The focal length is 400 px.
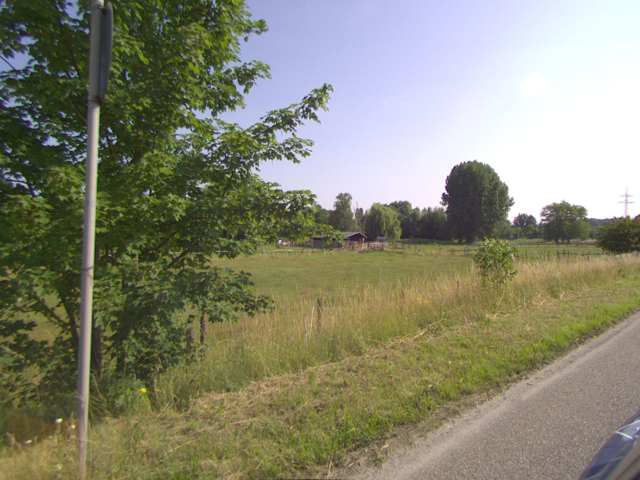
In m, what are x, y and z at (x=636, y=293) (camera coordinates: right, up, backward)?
(8.29, -1.34, -10.67)

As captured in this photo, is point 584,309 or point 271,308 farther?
point 271,308

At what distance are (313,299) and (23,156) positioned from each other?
16.2m

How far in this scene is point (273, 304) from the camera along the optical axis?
1879 cm

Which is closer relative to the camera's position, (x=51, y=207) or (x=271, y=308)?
(x=51, y=207)

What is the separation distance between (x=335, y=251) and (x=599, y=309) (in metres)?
65.3

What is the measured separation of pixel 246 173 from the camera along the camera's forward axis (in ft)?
18.4

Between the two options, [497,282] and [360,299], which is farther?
[360,299]

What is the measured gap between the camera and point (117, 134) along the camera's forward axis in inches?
213

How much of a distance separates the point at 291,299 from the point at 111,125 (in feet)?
50.7

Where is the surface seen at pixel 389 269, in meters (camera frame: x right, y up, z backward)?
(6.69, -2.73, -39.05)

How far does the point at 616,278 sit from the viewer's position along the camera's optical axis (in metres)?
15.9

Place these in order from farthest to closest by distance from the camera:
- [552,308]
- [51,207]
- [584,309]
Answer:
[552,308] > [584,309] > [51,207]

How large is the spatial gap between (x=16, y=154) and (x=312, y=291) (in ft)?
63.9

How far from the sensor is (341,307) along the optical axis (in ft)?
56.5

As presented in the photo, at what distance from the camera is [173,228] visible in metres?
5.79

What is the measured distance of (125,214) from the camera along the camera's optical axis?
395 centimetres

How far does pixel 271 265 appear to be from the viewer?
140 feet

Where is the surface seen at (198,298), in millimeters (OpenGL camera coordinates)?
(-6489, -2990, -21062)

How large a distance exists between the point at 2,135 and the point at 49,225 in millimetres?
1730

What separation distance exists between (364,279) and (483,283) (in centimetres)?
2077

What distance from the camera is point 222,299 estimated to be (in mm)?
20562

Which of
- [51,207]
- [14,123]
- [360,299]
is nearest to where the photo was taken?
[51,207]
